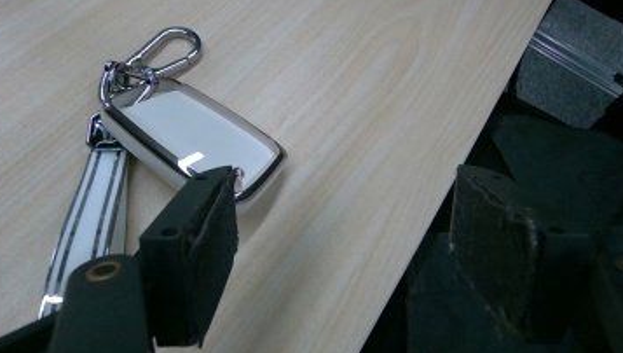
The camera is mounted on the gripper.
Input: Could you estimate how far point (594, 273) is from the camera?
Output: around 2.5 inches
Input: Point (618, 207) or point (82, 7), farther from camera?
Output: point (618, 207)
Input: nearer the camera? point (367, 91) or point (147, 114)
Output: point (147, 114)
Input: Depth check: is point (110, 69) in front of point (431, 294) from the camera's point of view? Return a boolean.
Output: true
